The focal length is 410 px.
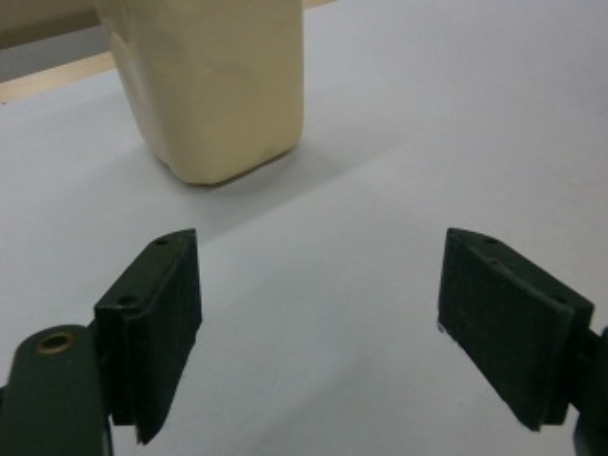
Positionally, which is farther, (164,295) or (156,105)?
(156,105)

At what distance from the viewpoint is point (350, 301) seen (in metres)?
0.178

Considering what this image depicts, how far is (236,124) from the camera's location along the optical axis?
0.205 meters

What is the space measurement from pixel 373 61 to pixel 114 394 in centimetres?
33.2

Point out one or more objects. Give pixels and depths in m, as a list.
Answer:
- beige cup (208, 80): 0.181 m

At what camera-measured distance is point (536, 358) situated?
0.072 meters

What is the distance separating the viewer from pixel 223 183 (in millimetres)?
235

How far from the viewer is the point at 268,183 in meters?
0.234

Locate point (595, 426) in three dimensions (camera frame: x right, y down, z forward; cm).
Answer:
(4.4, 3.0, 6.4)

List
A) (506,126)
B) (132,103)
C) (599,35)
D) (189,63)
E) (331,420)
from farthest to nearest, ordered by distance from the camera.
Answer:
(599,35), (506,126), (132,103), (189,63), (331,420)

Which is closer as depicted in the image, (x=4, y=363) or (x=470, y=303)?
(x=470, y=303)

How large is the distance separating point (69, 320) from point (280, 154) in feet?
0.474

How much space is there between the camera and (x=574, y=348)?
0.230 feet

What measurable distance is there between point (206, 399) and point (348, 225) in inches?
4.18

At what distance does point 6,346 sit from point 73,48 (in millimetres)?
1883

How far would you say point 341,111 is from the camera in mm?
289

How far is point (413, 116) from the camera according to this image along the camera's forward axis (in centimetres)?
28.1

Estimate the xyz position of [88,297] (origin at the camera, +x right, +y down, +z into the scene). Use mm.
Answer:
(-97, 31, 181)
